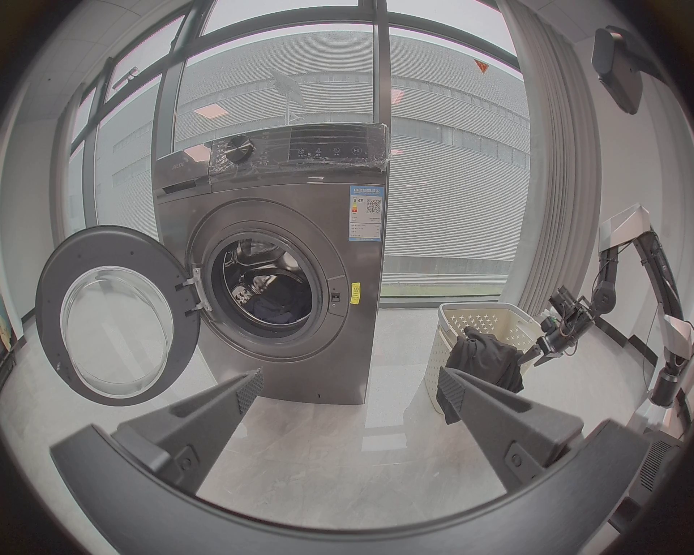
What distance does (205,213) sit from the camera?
359 mm

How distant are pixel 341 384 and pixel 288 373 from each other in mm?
172

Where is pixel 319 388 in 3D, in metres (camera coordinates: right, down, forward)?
(-0.089, 0.372, 0.562)

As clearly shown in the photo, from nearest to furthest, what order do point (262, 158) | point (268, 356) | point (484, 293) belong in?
point (262, 158)
point (268, 356)
point (484, 293)

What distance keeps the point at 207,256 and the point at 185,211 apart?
0.418ft

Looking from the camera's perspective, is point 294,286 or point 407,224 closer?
point 294,286

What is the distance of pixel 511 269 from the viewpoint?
105.7cm

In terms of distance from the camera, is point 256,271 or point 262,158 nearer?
point 262,158

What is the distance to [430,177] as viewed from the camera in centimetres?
99.3

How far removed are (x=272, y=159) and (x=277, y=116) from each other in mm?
950

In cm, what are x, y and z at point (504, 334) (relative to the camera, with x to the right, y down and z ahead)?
(67.4, 24.9, 62.9)

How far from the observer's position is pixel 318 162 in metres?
0.311

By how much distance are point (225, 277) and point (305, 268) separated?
29.7 centimetres

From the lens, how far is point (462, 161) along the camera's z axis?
0.943m

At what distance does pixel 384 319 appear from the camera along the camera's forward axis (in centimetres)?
114.4

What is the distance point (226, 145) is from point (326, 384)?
707mm

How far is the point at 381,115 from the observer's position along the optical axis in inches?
30.09

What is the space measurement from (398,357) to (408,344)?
117mm

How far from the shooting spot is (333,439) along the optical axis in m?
0.485

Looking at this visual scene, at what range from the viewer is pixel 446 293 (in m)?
1.313

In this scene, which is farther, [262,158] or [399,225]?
[399,225]

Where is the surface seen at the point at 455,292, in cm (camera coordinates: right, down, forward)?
(83.7, 11.9, 131.1)

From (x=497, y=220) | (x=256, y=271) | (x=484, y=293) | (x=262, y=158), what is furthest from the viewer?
(x=484, y=293)
